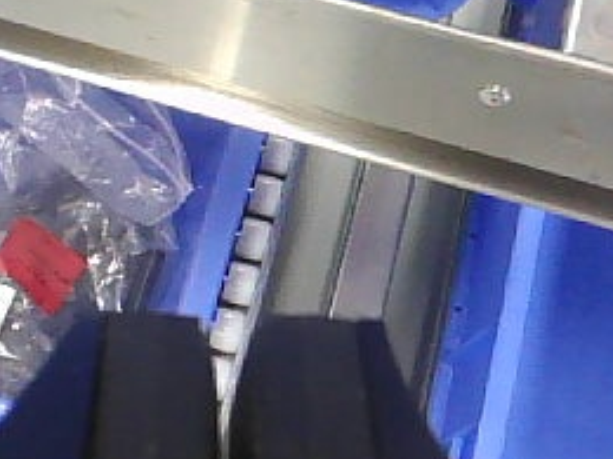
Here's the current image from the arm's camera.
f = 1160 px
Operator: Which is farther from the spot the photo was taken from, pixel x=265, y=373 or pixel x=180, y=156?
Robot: Pixel x=180, y=156.
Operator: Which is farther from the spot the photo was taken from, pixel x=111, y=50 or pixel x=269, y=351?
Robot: Pixel x=111, y=50.
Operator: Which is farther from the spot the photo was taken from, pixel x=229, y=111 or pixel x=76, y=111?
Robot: Pixel x=76, y=111.
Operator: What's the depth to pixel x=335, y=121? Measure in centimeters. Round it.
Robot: 39 cm.
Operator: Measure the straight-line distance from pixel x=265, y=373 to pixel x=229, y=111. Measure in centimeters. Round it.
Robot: 30 cm.
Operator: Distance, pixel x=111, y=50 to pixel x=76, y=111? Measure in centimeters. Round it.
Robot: 40 cm.
